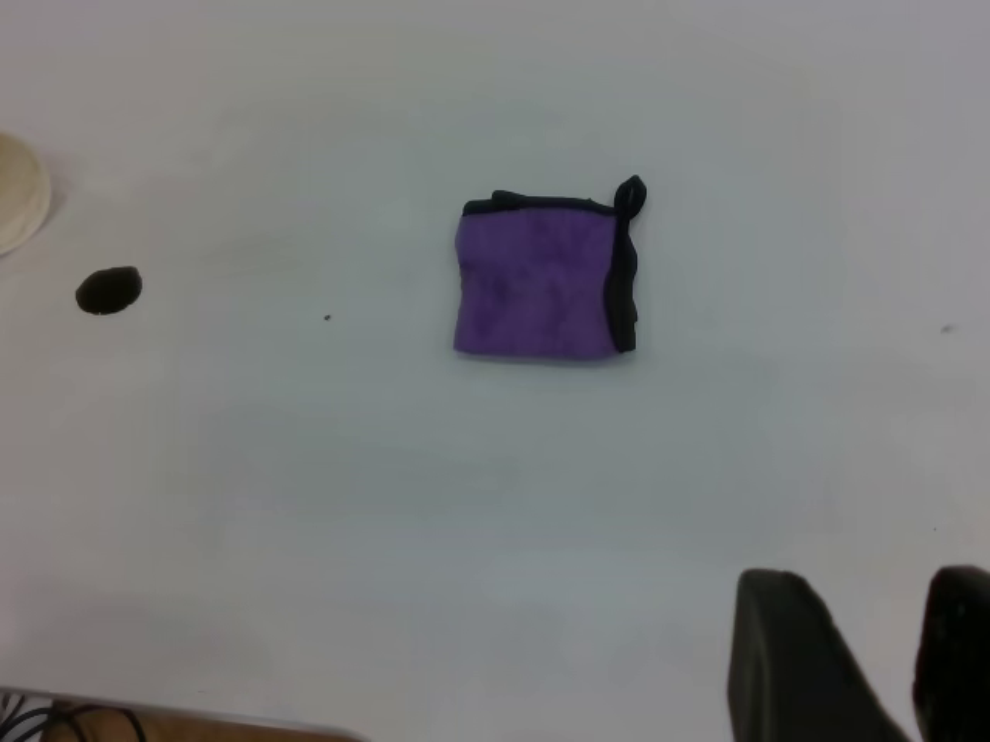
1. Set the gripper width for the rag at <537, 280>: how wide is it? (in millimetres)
approx. 111 millimetres
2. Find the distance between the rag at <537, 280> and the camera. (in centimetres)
approx. 58.3 centimetres
